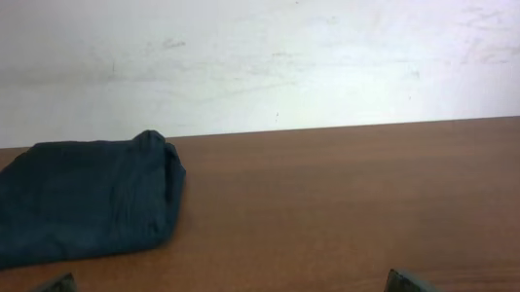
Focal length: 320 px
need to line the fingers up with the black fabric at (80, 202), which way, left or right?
left
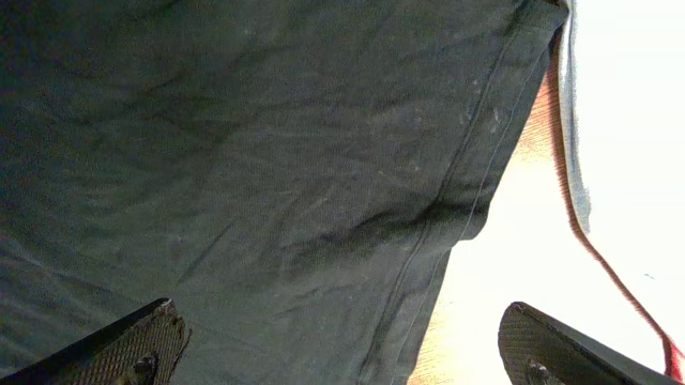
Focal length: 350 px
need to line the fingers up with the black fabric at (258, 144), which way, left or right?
left
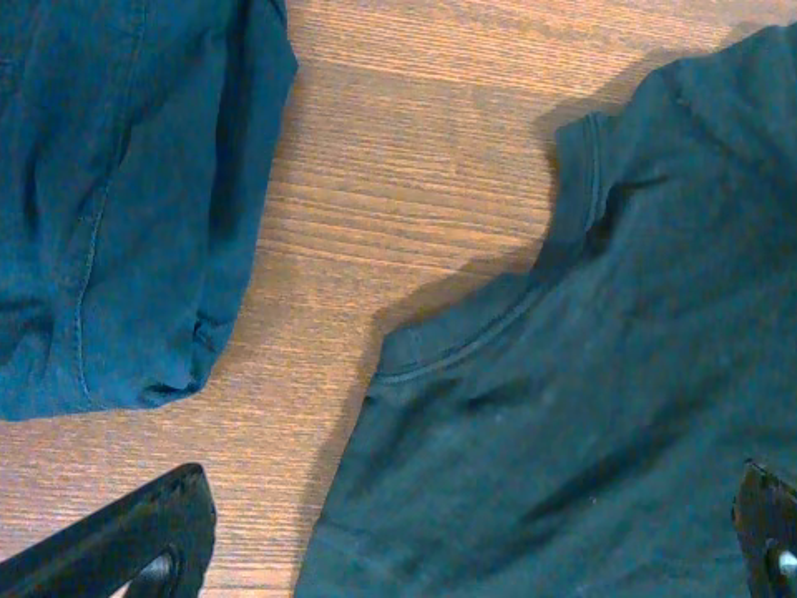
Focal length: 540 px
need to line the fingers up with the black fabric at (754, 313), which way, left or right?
right
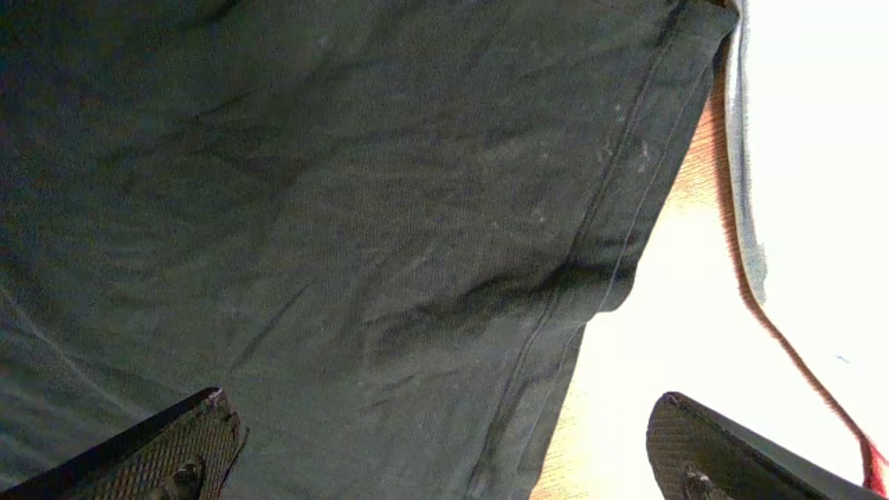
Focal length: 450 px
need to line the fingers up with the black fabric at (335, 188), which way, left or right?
left
